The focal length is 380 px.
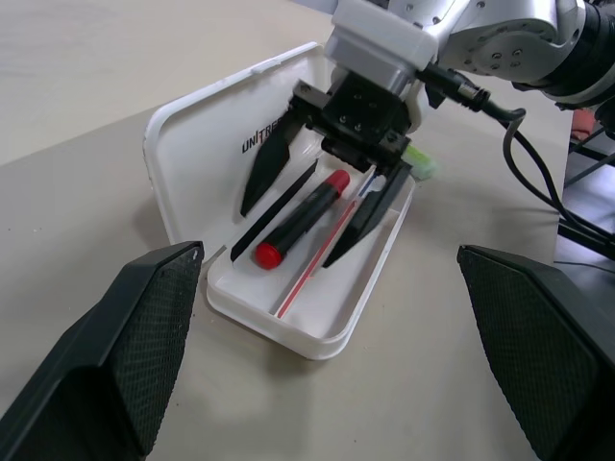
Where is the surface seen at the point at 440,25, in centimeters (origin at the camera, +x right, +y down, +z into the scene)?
(7.3, -11.3, 20.5)

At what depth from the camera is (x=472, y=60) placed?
0.796ft

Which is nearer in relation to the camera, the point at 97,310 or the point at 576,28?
the point at 97,310

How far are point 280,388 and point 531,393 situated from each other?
0.14 m

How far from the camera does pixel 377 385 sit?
7.76 inches

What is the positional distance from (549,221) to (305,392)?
274mm

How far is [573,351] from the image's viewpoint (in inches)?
2.39

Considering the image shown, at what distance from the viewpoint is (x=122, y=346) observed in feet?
0.20

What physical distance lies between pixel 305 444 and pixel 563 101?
29.3 cm

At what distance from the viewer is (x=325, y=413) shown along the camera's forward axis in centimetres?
18.3

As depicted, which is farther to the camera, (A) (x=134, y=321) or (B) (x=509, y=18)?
(B) (x=509, y=18)

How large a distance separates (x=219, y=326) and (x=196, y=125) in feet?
0.35

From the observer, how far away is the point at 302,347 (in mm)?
197

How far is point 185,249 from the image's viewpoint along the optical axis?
96 millimetres

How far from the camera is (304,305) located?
0.23 m

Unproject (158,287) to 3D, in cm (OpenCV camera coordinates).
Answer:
(-2.9, 1.1, 7.3)

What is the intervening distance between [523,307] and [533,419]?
0.067 ft

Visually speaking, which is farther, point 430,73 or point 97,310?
point 430,73

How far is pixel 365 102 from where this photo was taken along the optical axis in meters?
0.21

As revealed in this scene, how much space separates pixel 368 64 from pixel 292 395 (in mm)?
166

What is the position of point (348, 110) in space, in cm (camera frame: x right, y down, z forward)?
(2.3, -6.8, 21.3)
